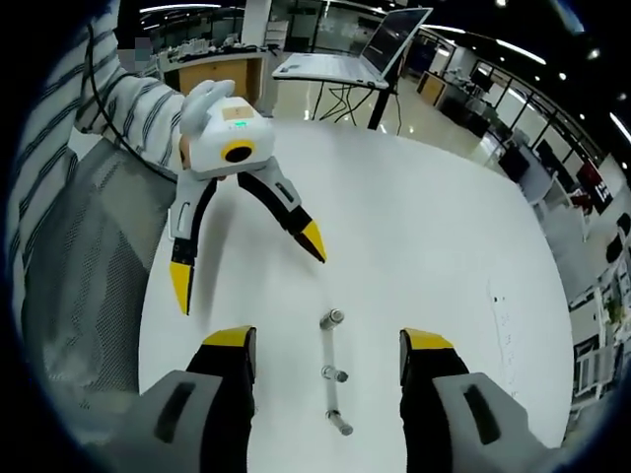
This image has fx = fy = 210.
The spot at [213, 263] appears at a camera distance of 24 cm.
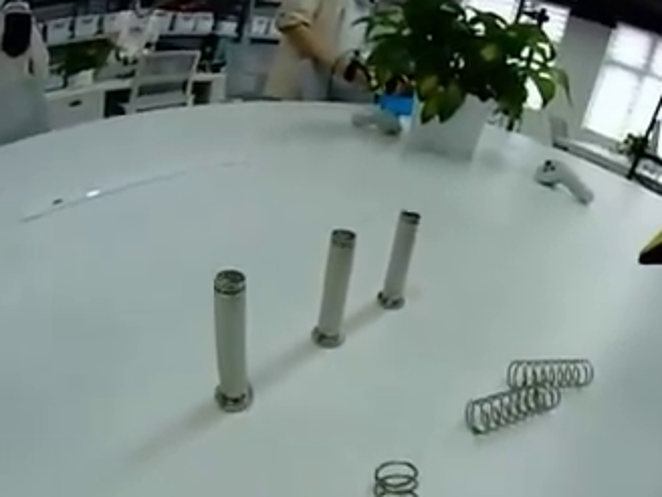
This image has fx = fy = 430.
The spot at [315, 188] appears at a camera distance of 46 cm.
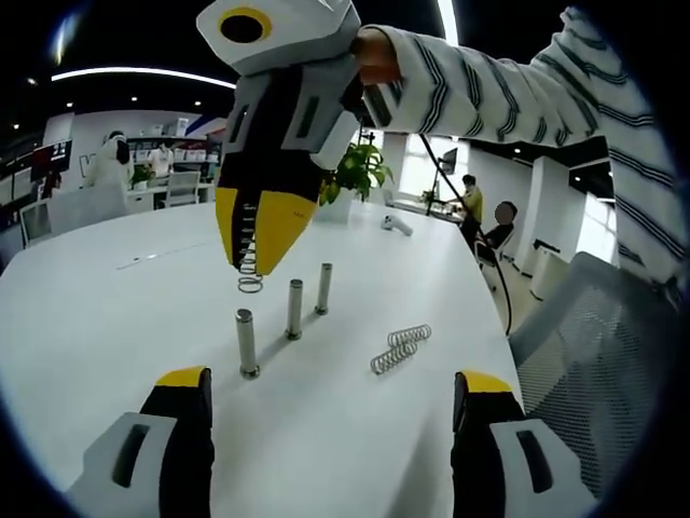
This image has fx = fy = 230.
The spot at [417, 171] appears at a camera distance of 477 cm.
